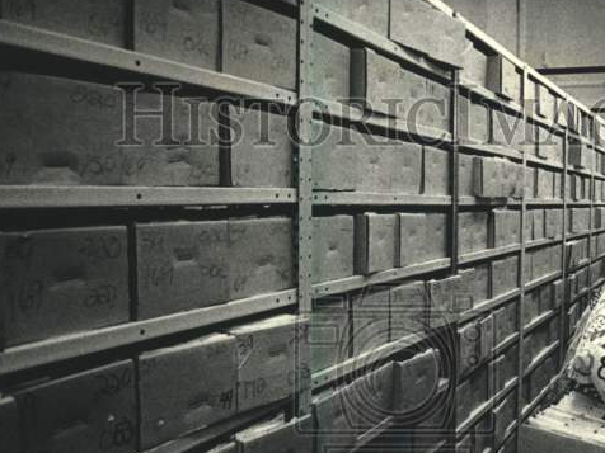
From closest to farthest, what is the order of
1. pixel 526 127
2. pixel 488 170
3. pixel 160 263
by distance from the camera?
1. pixel 160 263
2. pixel 488 170
3. pixel 526 127

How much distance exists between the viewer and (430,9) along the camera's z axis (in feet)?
8.49

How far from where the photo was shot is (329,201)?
2085 mm

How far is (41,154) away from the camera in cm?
128

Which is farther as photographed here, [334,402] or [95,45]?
[334,402]

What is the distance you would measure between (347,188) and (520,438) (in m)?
0.92

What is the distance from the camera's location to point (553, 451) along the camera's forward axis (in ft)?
5.78

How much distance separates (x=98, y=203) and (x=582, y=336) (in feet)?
4.76

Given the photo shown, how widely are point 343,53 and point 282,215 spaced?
57cm

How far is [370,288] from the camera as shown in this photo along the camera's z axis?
2.35 metres

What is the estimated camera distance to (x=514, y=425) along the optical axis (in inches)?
159

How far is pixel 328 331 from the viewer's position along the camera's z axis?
2.13 m

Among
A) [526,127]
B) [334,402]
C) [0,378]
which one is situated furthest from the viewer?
[526,127]

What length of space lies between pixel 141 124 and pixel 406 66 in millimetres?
1429

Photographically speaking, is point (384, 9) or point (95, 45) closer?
point (95, 45)

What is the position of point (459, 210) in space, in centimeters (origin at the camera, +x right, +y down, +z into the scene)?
(71, -7, 307)

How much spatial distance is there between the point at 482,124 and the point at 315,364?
176cm

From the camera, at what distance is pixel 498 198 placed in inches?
136

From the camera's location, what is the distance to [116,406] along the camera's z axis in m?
1.40

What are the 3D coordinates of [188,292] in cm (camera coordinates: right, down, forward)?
(-25, 15, 158)

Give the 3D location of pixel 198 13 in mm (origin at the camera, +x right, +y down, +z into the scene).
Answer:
(-221, -471, 1601)

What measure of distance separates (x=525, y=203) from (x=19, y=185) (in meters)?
3.37
